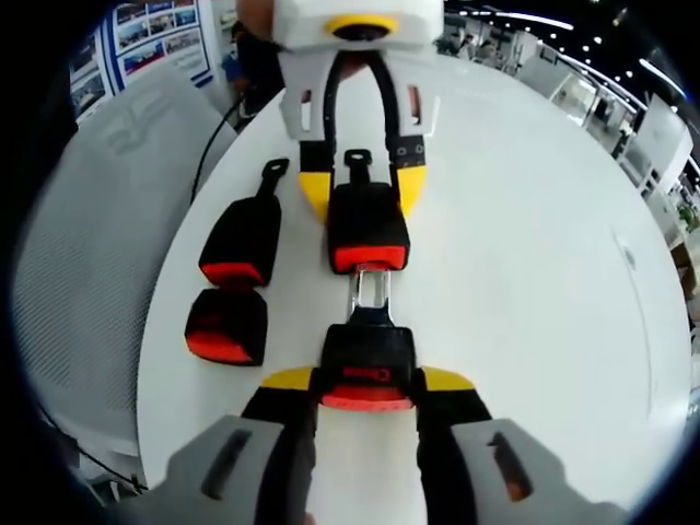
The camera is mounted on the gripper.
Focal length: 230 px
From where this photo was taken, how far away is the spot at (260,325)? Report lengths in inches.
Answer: 5 in
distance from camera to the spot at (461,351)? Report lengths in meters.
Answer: 0.13 m
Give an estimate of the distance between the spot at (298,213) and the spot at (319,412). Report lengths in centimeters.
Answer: 15 cm
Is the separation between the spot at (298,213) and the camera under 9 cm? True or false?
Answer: false
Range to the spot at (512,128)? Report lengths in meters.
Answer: 0.31 m
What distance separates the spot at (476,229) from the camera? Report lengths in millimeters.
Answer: 179 mm
